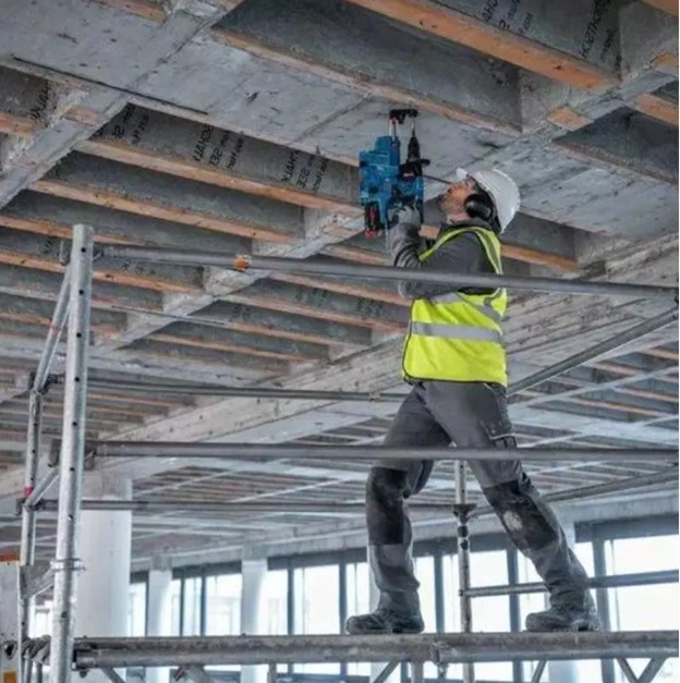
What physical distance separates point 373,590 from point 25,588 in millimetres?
10748

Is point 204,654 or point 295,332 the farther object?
point 295,332

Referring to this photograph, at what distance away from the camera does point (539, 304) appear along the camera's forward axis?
5.41 m

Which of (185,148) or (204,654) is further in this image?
(185,148)

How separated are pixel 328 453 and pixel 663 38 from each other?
1.58 m

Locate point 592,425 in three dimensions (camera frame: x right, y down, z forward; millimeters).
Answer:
(1907, 634, 7898)

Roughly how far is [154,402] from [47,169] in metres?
3.81

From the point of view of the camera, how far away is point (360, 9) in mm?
3227

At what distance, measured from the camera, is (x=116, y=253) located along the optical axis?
104 inches

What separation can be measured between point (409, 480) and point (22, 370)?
12.4 ft

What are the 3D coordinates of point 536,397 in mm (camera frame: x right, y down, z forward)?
(1321, 373, 7020)

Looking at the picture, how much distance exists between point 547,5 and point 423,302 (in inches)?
38.1

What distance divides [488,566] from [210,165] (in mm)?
11632

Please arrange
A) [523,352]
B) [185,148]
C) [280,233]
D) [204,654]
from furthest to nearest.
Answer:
[523,352] → [280,233] → [185,148] → [204,654]

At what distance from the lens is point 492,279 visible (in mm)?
2861

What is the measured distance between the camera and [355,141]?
370 cm

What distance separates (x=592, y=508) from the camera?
12.5 metres

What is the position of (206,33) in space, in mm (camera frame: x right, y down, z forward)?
(-381, -880, 2982)

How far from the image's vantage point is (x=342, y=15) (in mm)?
3193

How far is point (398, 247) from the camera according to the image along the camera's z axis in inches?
124

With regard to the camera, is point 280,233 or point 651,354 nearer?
point 280,233

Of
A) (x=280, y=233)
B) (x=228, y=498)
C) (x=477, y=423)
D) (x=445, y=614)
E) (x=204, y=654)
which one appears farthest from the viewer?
(x=445, y=614)

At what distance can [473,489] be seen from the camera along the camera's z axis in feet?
36.9
